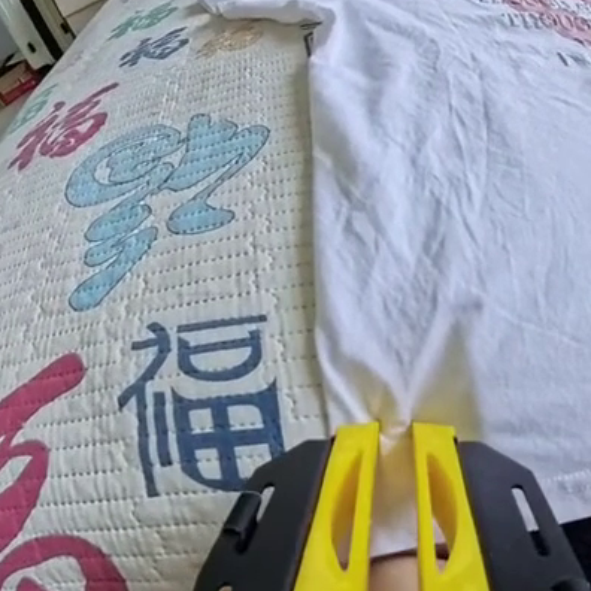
Prompt: how about pixel (139, 381), is it farther than 10cm from the camera
Write 1 for yes and 0 for no.
Response: 1

Prompt: What is the Euclidean distance between pixel (102, 570) and pixel (338, 326)? A rough figure will do.
Response: approx. 20cm

Prompt: What's the range from the camera to pixel (321, 193)? A rough figure will do.
Response: approx. 29cm

Prompt: Seen from the camera, which is farther off, pixel (102, 570) or pixel (499, 63)?
Response: pixel (499, 63)

Prompt: Give the depth of pixel (338, 326) relative to the camera. A rough figure will do.
Response: approx. 23cm

Prompt: Which has more distance from the camera: pixel (147, 132) or pixel (287, 297)?
Response: pixel (147, 132)

